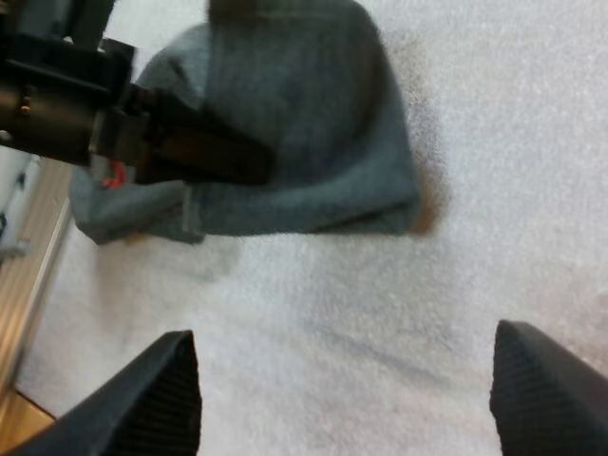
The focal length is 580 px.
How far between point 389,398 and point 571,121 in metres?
0.216

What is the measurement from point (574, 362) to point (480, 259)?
30.0 cm

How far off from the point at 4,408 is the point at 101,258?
18.8cm

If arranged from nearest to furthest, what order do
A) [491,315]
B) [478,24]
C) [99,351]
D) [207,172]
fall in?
1. [207,172]
2. [491,315]
3. [478,24]
4. [99,351]

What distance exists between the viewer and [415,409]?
14.86 inches

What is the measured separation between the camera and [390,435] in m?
0.382

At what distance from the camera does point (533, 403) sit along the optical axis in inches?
3.68

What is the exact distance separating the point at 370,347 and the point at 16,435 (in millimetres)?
399

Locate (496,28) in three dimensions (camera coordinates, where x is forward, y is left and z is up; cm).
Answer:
(42.0, -13.3, 15.0)

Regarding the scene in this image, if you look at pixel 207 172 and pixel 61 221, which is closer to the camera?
pixel 207 172

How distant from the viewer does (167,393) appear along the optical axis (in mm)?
96

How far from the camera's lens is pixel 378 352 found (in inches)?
15.78

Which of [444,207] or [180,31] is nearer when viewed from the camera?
[444,207]

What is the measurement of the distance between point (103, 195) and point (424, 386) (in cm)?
31.7

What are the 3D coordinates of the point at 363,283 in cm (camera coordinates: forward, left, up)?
(42.1, -3.8, -3.4)

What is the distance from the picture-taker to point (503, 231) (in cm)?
37.7

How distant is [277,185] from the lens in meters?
0.347

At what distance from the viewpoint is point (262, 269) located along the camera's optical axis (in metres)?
0.473

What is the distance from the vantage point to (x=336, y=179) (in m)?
0.351

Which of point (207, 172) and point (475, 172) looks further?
point (475, 172)

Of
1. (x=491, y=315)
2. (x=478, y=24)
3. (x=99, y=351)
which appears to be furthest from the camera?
(x=99, y=351)

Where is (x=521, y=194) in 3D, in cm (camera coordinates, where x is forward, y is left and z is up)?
(37.8, -13.7, 2.8)

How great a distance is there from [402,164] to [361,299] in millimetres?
111
